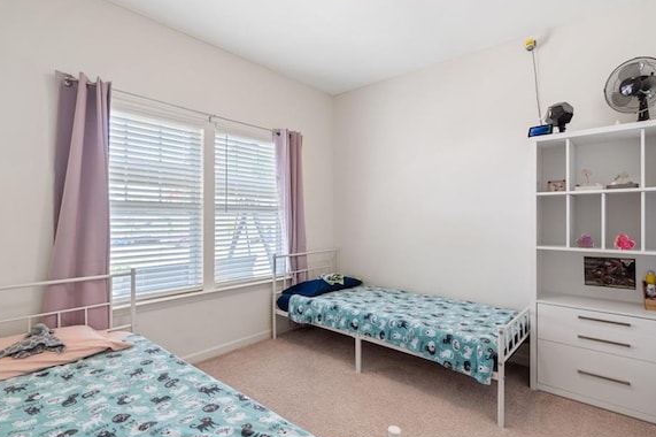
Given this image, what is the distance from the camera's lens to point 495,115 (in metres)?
2.95

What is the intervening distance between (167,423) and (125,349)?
0.88 m

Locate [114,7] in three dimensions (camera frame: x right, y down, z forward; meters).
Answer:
(-1.55, -1.52, 2.30)

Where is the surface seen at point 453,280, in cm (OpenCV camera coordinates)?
(119, 59, 319)

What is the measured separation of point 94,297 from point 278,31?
2404 mm

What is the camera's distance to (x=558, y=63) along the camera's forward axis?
8.72ft

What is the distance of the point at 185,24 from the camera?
2.56 meters

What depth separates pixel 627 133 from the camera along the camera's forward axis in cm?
227

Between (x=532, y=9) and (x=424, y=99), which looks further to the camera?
(x=424, y=99)

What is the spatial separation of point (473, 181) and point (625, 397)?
181 centimetres

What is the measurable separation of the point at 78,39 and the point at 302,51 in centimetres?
171

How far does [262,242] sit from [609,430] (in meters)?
2.85

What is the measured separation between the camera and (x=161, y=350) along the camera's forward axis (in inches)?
72.3

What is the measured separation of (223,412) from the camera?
1.25 metres

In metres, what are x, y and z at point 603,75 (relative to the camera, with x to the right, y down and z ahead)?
(2.03, -1.05, 2.50)

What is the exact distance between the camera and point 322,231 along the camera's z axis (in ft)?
13.0

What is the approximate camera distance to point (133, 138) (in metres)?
2.41

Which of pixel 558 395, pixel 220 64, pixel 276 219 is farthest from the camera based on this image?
pixel 276 219

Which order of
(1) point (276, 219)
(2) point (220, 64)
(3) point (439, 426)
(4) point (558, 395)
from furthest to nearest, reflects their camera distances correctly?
(1) point (276, 219) > (2) point (220, 64) > (4) point (558, 395) > (3) point (439, 426)

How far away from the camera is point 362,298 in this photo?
10.2 feet

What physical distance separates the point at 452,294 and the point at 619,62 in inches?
86.7

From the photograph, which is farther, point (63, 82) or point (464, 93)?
point (464, 93)
